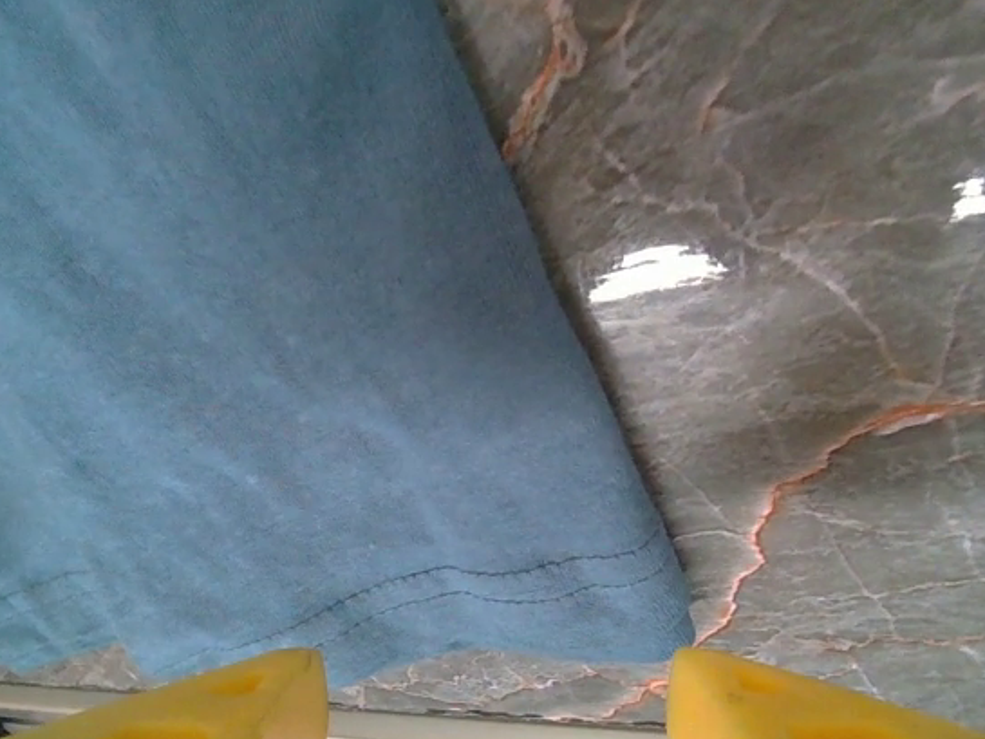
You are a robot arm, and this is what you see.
- jaw tips to the stitched hem @ (450, 591) forward along the gripper's axis: 3.5 centimetres
- side shift to align with the stitched hem @ (450, 591): 0.8 centimetres left
